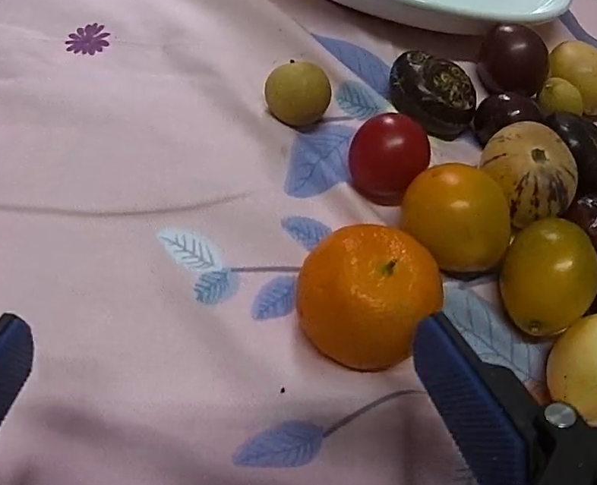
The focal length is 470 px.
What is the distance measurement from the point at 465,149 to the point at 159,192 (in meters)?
0.134

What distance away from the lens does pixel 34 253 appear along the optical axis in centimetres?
15.0

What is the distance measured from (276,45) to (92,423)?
18.8 cm

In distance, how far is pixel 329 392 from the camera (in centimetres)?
13.7

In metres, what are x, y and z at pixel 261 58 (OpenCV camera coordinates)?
(-0.016, -0.088, 0.213)

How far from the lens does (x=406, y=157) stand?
0.543ft

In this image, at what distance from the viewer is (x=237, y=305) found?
5.98 inches

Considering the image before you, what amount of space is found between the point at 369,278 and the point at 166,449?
7.4 centimetres

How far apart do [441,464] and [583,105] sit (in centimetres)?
20.2

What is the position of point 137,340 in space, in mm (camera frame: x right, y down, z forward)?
(-50, 32, 140)

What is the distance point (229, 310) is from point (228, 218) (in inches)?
1.40

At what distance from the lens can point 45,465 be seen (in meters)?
0.110

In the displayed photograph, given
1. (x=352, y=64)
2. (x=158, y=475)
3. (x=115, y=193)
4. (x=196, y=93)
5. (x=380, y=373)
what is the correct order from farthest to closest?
1. (x=352, y=64)
2. (x=196, y=93)
3. (x=115, y=193)
4. (x=380, y=373)
5. (x=158, y=475)

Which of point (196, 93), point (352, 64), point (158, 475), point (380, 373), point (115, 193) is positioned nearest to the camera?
point (158, 475)

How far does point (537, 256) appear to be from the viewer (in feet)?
0.462

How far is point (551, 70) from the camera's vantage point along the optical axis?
0.222 meters

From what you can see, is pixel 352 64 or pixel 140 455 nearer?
pixel 140 455

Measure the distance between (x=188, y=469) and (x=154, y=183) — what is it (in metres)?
0.106

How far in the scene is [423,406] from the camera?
0.130 metres

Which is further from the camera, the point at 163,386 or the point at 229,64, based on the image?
the point at 229,64

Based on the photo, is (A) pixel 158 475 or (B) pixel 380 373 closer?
(A) pixel 158 475

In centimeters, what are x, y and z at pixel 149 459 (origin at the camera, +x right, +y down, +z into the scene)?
(-3.9, 6.3, 11.7)

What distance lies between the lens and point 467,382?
3.54 inches
